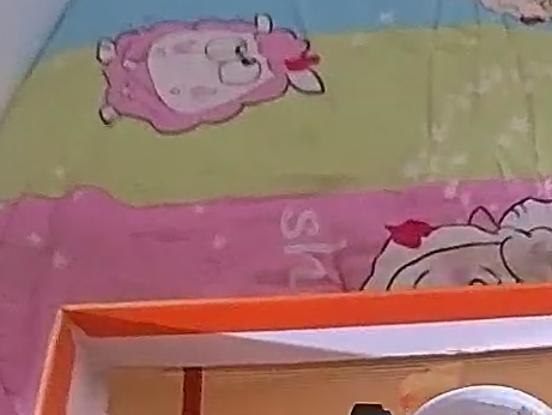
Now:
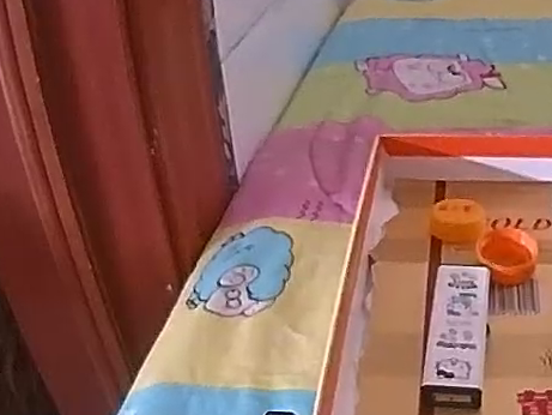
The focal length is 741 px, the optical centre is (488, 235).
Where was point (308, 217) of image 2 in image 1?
out of view
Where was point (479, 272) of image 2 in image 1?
out of view
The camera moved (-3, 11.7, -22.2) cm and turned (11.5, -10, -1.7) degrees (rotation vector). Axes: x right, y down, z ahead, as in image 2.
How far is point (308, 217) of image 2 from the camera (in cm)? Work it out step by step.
In image 1: out of view, so can't triangulate
Depth by eye ≈ 41.4 cm
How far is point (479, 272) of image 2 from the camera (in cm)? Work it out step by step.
In image 1: out of view, so can't triangulate
Depth by eye ≈ 35.0 cm
